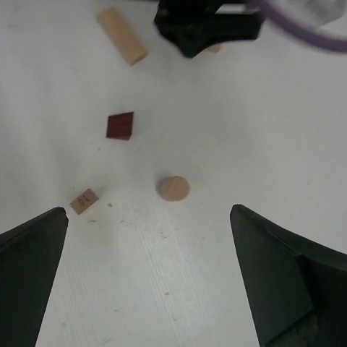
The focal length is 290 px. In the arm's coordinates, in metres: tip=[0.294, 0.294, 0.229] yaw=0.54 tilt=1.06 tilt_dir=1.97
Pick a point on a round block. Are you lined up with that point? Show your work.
Round block: pixel (173, 188)
Going straight down, the gripper lands at: (114, 219)
Offset right in the picture ≈ 0.065 m
Offset up in the picture ≈ 0.035 m
Picture right, in the arm's axes = (cos(yaw), sin(yaw)) = (cos(0.54), sin(0.54)) = (0.858, 0.514)
Picture up, in the arm's axes = (-sin(yaw), cos(yaw)) = (-0.514, 0.858)
Move = offset right * picture right + offset up * picture up = 0.065 * (0.858, 0.514) + 0.035 * (-0.514, 0.858) = (0.038, 0.063) m
New position = tip + move = (0.294, 0.294) + (0.038, 0.063) = (0.332, 0.357) m
Length of the move = sqrt(0.038^2 + 0.063^2) = 0.074 m
Lined up (within 0.02 m)? 0.074 >= 0.02, so no
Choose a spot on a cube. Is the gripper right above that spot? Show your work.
Cube: pixel (120, 125)
Going straight down, the gripper lands at: (114, 219)
Offset right in the picture ≈ 0.005 m
Offset up in the picture ≈ 0.113 m
Picture right, in the arm's axes = (cos(yaw), sin(yaw)) = (cos(0.54), sin(0.54)) = (0.858, 0.514)
Picture up, in the arm's axes = (-sin(yaw), cos(yaw)) = (-0.514, 0.858)
Move = offset right * picture right + offset up * picture up = 0.005 * (0.858, 0.514) + 0.113 * (-0.514, 0.858) = (-0.054, 0.100) m
New position = tip + move = (0.294, 0.294) + (-0.054, 0.100) = (0.240, 0.394) m
Length of the move = sqrt((-0.054)^2 + 0.100^2) = 0.114 m
Lined up (within 0.02 m)? 0.114 >= 0.02, so no
